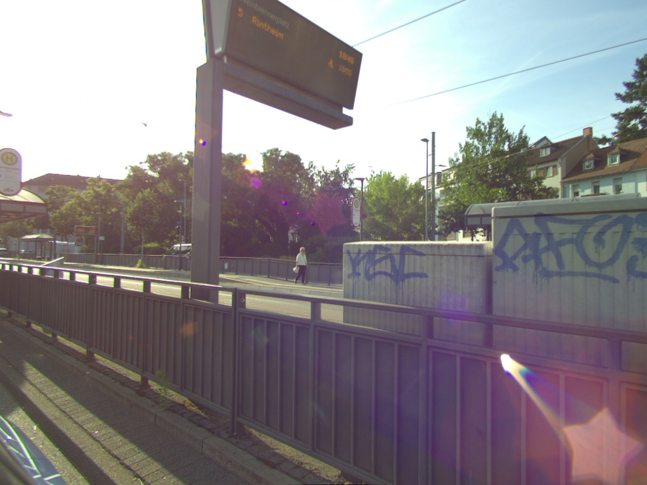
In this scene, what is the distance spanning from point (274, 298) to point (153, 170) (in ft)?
137

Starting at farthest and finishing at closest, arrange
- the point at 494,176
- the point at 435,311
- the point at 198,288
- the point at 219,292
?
the point at 494,176 → the point at 198,288 → the point at 219,292 → the point at 435,311

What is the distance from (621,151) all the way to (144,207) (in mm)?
46462

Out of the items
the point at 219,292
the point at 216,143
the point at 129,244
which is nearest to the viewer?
the point at 216,143

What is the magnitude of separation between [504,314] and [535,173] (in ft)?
154

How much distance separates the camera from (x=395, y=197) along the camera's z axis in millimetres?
30600

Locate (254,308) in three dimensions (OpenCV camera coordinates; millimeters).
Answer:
(-1882, 1748, 11124)

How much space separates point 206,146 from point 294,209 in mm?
35713

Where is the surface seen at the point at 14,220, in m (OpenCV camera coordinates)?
(-11.43, -0.79, 15.41)

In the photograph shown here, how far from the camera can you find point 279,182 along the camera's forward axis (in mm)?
35858

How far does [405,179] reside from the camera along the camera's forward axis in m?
31.5

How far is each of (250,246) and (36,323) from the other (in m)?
34.6

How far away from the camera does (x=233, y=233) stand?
43021 millimetres

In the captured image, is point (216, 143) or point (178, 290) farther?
point (178, 290)

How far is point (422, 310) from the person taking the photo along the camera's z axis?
10.9m

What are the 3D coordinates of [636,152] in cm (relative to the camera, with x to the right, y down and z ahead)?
(3266, -912, 4080)

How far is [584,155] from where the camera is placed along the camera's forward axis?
156 ft

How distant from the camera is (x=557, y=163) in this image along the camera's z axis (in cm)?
4676

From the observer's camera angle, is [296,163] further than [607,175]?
No

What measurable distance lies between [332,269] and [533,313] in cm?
965

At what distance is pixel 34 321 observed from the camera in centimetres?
621

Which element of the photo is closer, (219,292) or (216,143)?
(216,143)

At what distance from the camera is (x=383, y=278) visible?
1614cm
